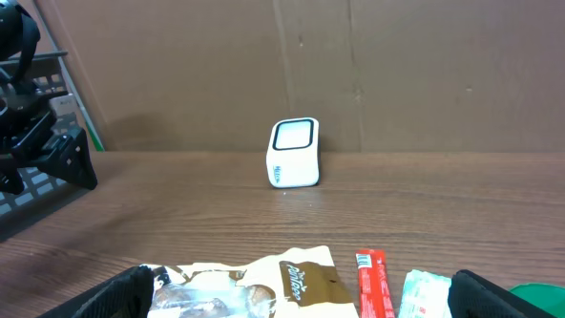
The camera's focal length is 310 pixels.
Ignoring left-right and up-down, how far ahead of the fingers along the tool axis is the barcode at pixel (364, 258)?
(a) 318 mm
(b) 206 mm
b
quick check: the barcode at pixel (364, 258) left or right of the tool tip
(a) right
(b) left
a
